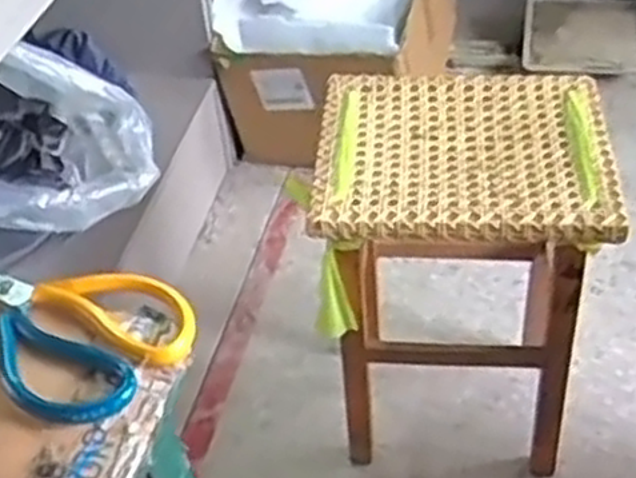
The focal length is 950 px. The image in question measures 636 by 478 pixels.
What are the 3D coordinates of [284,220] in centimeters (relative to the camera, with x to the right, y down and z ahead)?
(-6.5, -3.5, 182.3)

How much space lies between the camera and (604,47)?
2.085 metres

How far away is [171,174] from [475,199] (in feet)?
3.314

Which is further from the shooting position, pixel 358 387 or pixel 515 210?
pixel 358 387

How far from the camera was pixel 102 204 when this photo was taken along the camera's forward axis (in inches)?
49.53

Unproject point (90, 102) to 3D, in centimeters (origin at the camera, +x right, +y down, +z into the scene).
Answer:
(-31.4, -18.8, 129.4)

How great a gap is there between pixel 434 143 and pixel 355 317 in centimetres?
23.7

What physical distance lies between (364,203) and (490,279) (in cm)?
65.3

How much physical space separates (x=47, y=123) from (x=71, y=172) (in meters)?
0.087

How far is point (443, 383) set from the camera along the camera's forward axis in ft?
4.792

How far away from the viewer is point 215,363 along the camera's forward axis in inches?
63.05

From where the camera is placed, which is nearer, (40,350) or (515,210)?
(40,350)

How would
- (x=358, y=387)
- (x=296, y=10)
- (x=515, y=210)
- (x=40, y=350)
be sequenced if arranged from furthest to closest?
(x=296, y=10) > (x=358, y=387) > (x=515, y=210) > (x=40, y=350)

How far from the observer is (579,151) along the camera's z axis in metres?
1.111

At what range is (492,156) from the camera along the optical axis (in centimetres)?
113.9

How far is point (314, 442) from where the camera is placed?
4.759 feet

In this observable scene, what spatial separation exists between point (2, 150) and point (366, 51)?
2.182ft

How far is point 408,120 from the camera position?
120.6 cm

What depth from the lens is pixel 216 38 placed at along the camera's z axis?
1761 mm

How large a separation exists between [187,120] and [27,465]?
4.755 feet

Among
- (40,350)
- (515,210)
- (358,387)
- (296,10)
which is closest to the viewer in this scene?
(40,350)

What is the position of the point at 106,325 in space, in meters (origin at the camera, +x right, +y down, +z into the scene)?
(-0.121, 0.049, 0.542)
